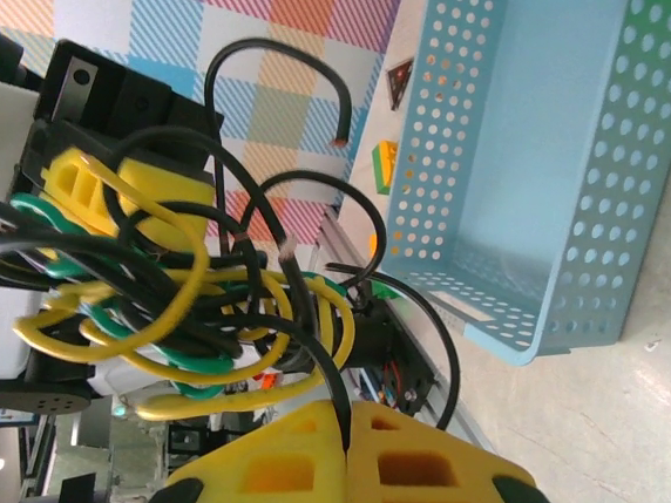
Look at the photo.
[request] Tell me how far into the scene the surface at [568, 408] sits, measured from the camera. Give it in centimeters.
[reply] 33 centimeters
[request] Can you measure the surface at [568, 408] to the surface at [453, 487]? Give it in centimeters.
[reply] 32 centimeters
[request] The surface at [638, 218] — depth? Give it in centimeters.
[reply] 28 centimeters
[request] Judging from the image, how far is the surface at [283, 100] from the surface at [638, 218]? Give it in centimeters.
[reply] 55 centimeters
